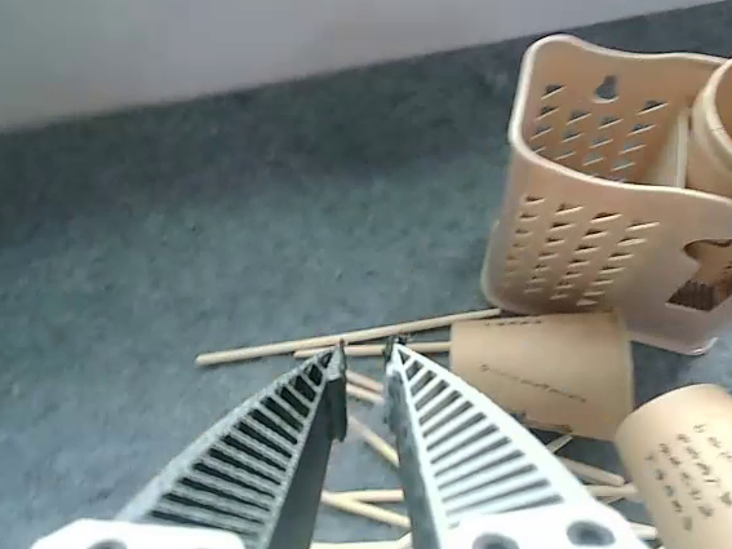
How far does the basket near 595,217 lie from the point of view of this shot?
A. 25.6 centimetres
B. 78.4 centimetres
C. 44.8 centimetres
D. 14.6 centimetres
A. 25.6 centimetres
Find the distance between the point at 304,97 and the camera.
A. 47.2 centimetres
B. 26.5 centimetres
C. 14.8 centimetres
A. 47.2 centimetres
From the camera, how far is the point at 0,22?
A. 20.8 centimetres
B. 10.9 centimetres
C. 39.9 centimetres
C. 39.9 centimetres
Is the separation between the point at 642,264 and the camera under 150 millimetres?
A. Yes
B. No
B. No
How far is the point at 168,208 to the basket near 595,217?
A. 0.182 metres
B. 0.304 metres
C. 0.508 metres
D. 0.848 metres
B. 0.304 metres
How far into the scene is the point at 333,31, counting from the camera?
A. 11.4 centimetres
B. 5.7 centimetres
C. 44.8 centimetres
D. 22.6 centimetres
C. 44.8 centimetres
